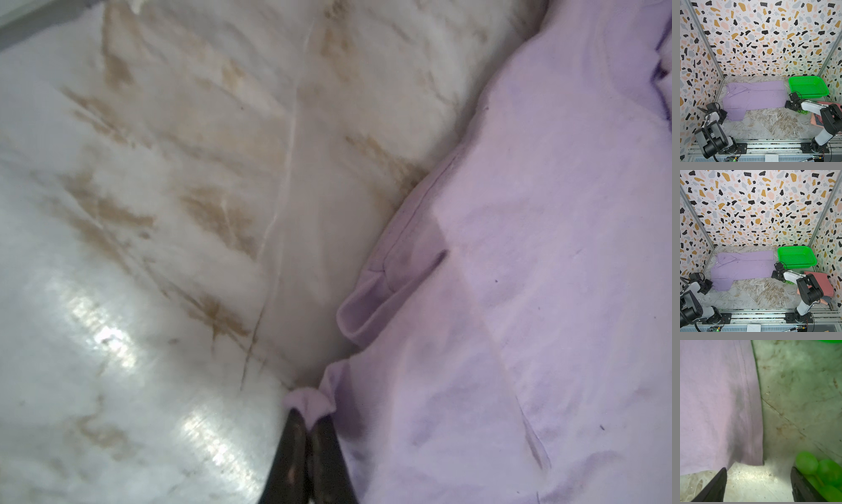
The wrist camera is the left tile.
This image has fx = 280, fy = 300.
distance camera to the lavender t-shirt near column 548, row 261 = 15 cm.
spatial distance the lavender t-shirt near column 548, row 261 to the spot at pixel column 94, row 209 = 19 cm.
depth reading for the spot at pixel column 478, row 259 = 13 cm.
